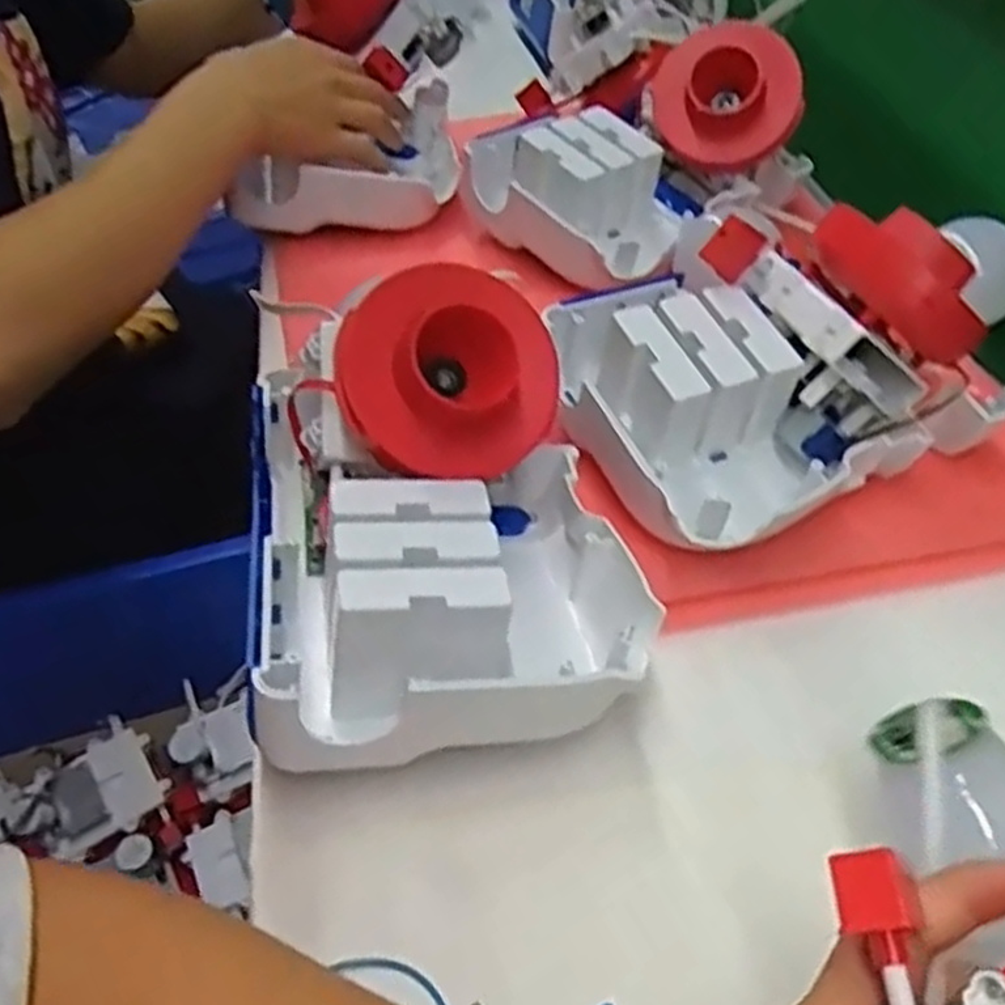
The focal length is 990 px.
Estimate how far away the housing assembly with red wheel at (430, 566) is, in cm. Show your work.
Edges: (338, 315), (338, 769)
Actual span: about 17.4 cm
Span in the image = 769 - 315 = 454 px
Distance = focal length * actual span / span in the image = 990 * 17.4 / 454 = 37.9 cm
